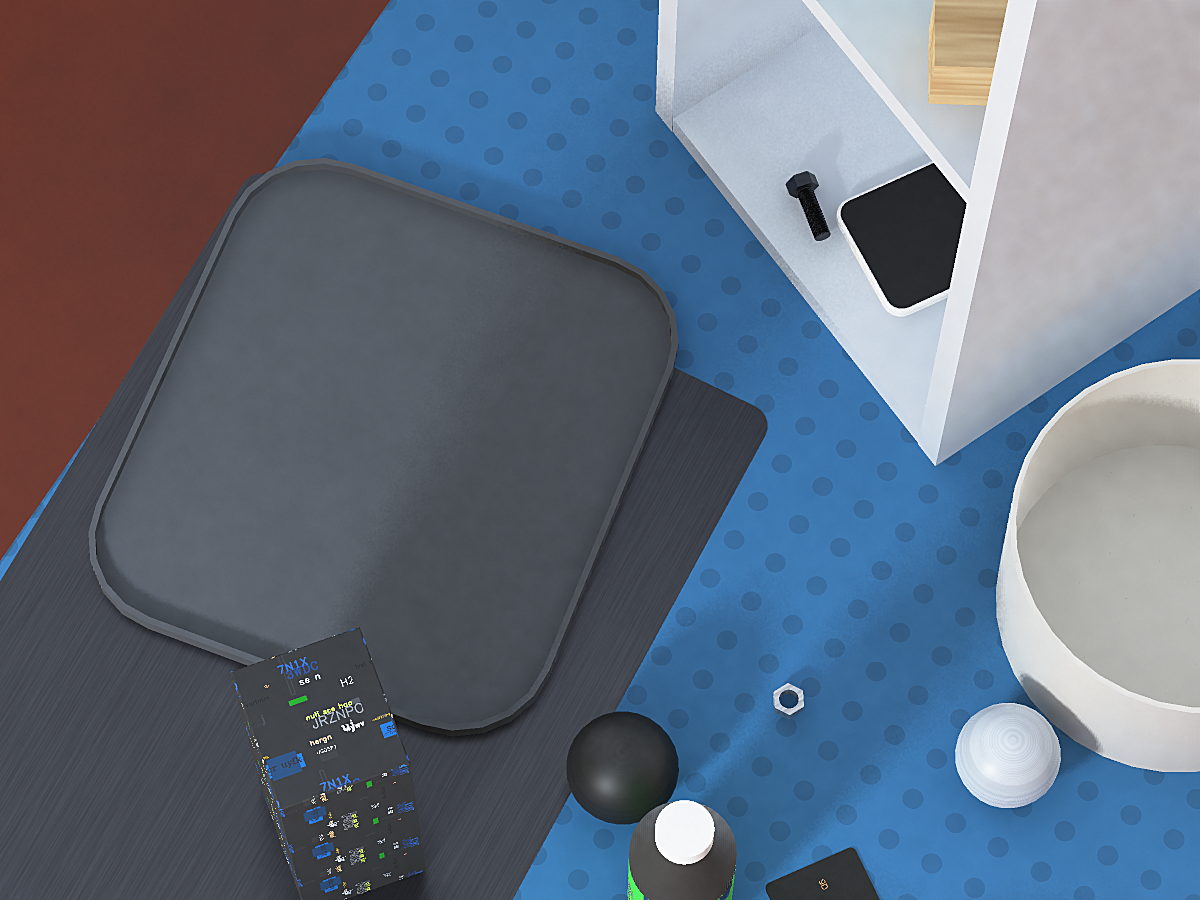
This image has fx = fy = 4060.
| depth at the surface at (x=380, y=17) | 2.39 m |
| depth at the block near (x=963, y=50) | 1.96 m |
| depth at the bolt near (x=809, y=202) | 2.31 m |
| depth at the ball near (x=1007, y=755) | 2.16 m |
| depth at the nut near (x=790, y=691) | 2.23 m |
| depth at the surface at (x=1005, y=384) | 2.24 m |
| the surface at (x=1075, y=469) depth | 2.28 m |
